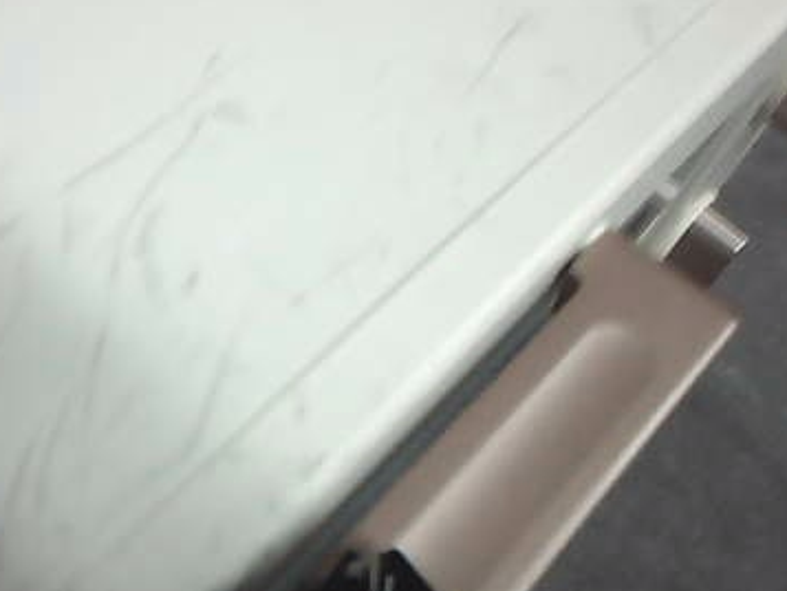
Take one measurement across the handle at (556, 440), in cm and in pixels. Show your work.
Physical size ≈ 2.2 cm
Endpoints: (490, 388), (612, 484)
Size in pixels = sqrt((612 - 490)^2 + (484 - 388)^2) = 155 px
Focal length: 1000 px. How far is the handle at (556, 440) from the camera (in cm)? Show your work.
Depth = focal length * physical size / size in pixels = 1000 * 2.2 / 155 = 14.2 cm
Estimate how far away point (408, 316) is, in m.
0.137
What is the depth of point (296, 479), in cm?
12.3
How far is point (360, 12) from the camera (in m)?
0.164
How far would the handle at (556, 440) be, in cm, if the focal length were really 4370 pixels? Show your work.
Depth = focal length * physical size / size in pixels = 4370 * 2.2 / 155 = 62.0 cm
